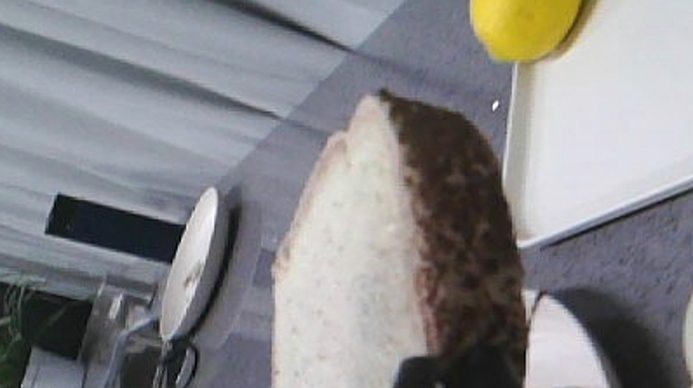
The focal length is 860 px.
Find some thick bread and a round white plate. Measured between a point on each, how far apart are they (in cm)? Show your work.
Thick bread: pixel (399, 260), depth ≈ 12.5 cm
Round white plate: pixel (197, 263), depth ≈ 117.3 cm
Difference in the image plane ≈ 34.6 cm
Depth difference = 117.3 − 12.5 = 104.8 cm
Distance = √(difference in the image plane² + depth difference²) = √(34.6² + 104.8²) = 110.4 cm
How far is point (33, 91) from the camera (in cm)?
110.9
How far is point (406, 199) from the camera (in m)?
0.124
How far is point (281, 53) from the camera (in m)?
0.920
